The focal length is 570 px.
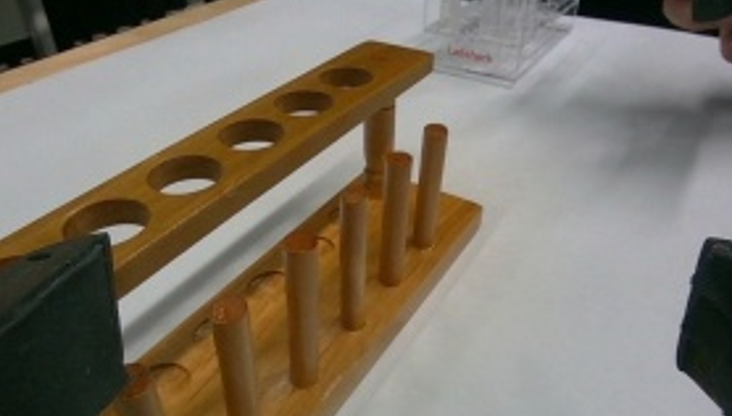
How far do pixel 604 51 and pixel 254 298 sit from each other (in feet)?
1.375

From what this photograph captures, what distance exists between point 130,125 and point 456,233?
0.814 feet

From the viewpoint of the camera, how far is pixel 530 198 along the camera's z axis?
1.044ft

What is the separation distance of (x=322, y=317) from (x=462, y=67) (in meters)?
0.304

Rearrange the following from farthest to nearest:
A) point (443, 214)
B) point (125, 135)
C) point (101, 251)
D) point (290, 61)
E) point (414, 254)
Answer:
point (290, 61), point (125, 135), point (443, 214), point (414, 254), point (101, 251)

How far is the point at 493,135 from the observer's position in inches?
14.92

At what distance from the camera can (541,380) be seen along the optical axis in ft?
0.703

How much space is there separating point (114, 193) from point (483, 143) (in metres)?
0.258

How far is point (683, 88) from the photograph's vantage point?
1.471 ft

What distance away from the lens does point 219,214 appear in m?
0.162

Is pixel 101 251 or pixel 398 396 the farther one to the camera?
pixel 398 396

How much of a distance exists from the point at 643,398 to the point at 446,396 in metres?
0.072

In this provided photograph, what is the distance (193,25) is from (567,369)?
1.813ft

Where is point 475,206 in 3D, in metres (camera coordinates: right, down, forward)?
(0.054, 0.000, 0.284)

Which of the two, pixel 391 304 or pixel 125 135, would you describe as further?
pixel 125 135

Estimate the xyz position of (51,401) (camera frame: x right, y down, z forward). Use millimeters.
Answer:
(-39, 24, 68)

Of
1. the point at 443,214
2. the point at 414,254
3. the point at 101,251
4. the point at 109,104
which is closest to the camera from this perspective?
the point at 101,251

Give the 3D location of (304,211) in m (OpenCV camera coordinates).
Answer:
(-0.033, 0.002, 0.305)

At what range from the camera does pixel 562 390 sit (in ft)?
0.691

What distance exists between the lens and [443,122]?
0.396 metres

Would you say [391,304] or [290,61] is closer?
[391,304]

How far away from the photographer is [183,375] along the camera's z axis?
0.638 feet

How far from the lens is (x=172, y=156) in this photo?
177 millimetres
